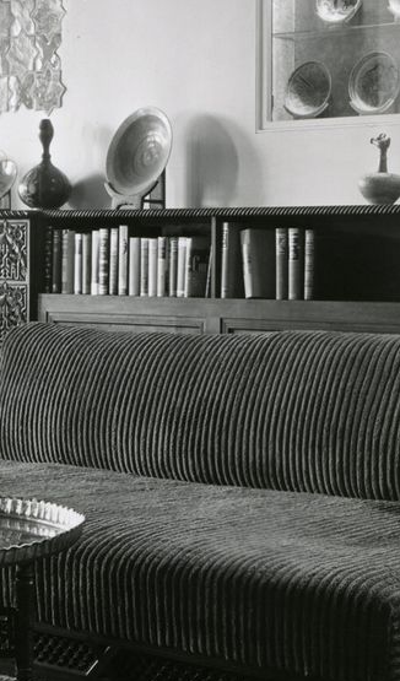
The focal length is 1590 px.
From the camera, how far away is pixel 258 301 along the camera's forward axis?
217 inches

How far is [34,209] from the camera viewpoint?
622 cm

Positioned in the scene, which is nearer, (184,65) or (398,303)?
(398,303)

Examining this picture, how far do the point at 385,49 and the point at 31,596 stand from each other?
2.58 m

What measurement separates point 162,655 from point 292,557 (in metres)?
0.45

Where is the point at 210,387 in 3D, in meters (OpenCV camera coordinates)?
(0.03, 0.15, 5.06)

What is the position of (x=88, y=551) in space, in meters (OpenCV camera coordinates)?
(-0.28, 0.53, 4.12)

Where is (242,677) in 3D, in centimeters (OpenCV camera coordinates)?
(10, 80, 388)

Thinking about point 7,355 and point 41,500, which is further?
point 7,355

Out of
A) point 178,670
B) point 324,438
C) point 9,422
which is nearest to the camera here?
point 178,670

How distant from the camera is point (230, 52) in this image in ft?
19.5

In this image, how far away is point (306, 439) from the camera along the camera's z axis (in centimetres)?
478

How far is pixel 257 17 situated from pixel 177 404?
1607 millimetres

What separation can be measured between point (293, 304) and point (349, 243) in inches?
14.1

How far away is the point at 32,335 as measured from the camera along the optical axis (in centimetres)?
574

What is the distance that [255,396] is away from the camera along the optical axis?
16.2 ft

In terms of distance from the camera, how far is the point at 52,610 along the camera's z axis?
13.8ft

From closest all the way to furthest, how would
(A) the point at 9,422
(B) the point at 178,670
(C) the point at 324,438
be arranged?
1. (B) the point at 178,670
2. (C) the point at 324,438
3. (A) the point at 9,422

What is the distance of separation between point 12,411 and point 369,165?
1.52 metres

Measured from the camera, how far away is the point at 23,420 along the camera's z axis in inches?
218

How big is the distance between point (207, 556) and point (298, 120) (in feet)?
7.73

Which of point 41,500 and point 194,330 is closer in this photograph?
point 41,500

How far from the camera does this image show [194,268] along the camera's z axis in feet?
18.9
